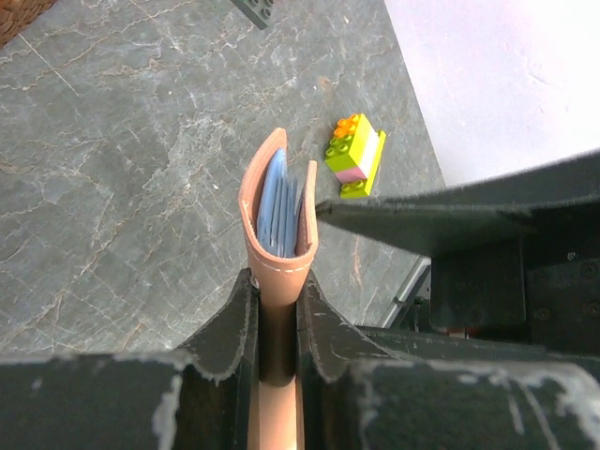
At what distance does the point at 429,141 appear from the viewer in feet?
2.210

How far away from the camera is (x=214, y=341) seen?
8.2 centimetres

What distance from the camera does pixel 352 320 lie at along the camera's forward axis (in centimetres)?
42.4

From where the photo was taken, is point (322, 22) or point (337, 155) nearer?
point (337, 155)

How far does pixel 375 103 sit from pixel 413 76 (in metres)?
0.182

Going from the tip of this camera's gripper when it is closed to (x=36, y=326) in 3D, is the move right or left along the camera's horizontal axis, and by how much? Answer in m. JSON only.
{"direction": "left", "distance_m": 0.129}

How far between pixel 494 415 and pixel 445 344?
0.123m

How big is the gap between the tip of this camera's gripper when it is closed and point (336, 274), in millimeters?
271

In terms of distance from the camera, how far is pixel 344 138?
424 mm

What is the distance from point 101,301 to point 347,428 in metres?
0.233

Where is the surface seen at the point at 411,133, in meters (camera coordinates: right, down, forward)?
(0.167, -0.138, 0.617)

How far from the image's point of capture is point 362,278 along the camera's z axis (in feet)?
1.481

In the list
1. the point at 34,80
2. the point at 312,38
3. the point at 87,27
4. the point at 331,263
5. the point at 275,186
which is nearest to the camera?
the point at 275,186

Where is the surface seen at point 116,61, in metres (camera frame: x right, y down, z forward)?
(-0.120, -0.107, 0.260)

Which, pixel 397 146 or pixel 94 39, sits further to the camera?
pixel 397 146

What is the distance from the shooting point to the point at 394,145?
56.7cm

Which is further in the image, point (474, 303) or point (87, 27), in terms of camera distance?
point (87, 27)

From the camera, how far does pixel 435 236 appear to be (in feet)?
0.621

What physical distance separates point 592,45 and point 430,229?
1.802 feet

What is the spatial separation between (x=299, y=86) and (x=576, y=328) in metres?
0.332

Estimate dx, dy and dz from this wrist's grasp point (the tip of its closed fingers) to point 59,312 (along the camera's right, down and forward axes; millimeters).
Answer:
(-122, 28, 63)

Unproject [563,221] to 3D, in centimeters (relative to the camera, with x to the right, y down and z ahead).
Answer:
(10.5, -0.1, 16.4)

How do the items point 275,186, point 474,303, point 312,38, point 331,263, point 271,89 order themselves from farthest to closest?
point 312,38 > point 331,263 > point 271,89 > point 474,303 > point 275,186

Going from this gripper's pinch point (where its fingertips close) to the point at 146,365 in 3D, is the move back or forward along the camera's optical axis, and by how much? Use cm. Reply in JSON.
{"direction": "back", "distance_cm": 11.5}

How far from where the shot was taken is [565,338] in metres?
0.154

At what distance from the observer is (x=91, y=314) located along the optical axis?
0.225 m

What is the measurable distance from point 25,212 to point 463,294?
226 millimetres
